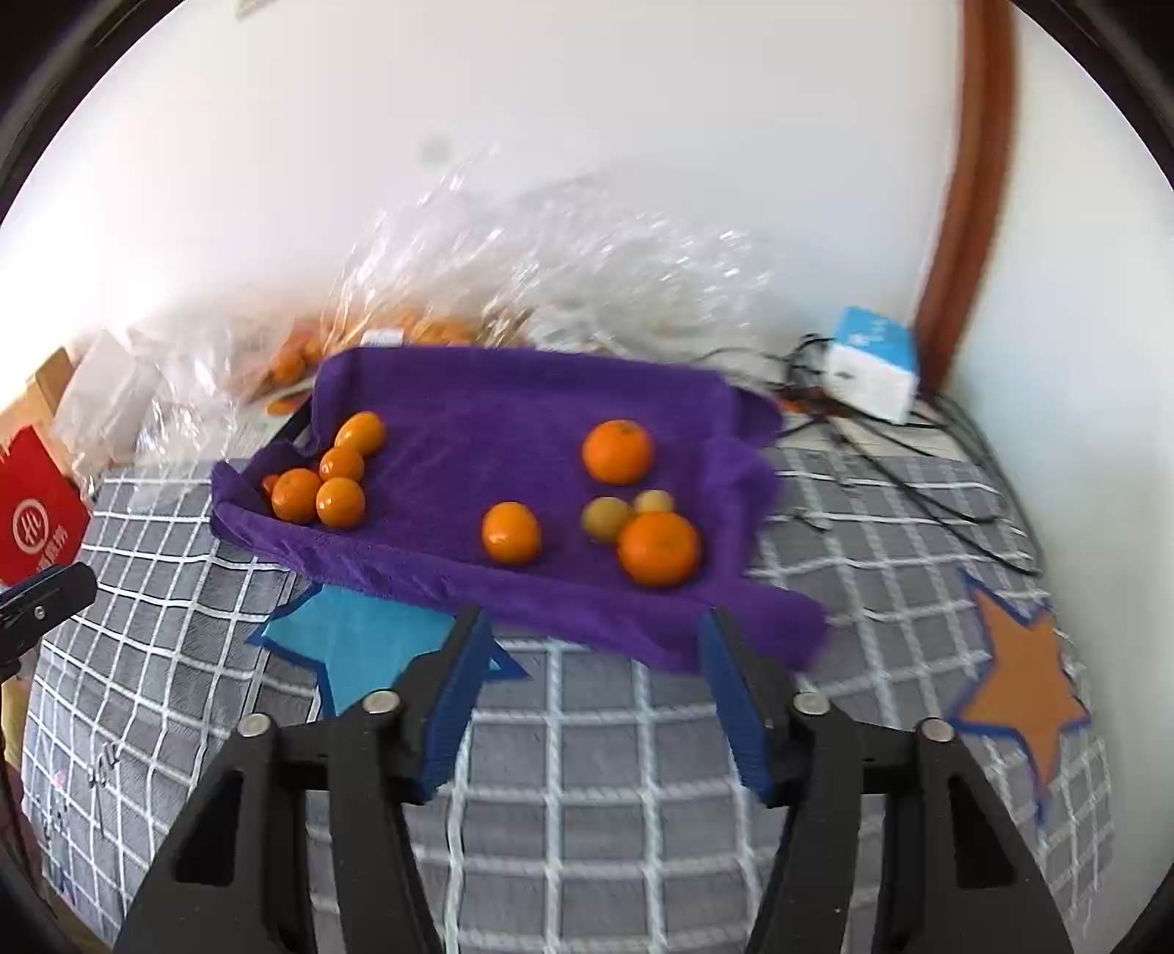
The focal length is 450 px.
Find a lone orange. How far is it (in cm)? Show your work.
Position in the image: (617, 450)
Opposite edges: (580, 453), (654, 453)
Size in the image = 654 − 580 = 74 px
Real size ≈ 4.5 cm
Depth = focal length × real size / size in the image = 450 × 4.5 / 74 = 27.4 cm
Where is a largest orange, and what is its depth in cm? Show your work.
Position in the image: (657, 547)
Opposite edges: (616, 549), (703, 549)
Size in the image = 703 − 616 = 87 px
Real size ≈ 4.5 cm
Depth = focal length × real size / size in the image = 450 × 4.5 / 87 = 23.3 cm
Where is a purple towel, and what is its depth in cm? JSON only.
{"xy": [513, 410], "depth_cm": 34.3}
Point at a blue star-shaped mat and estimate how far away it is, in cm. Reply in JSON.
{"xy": [359, 638], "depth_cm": 21.7}
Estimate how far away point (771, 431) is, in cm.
32.6
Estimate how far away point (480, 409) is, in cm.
34.3
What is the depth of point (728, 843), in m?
0.15
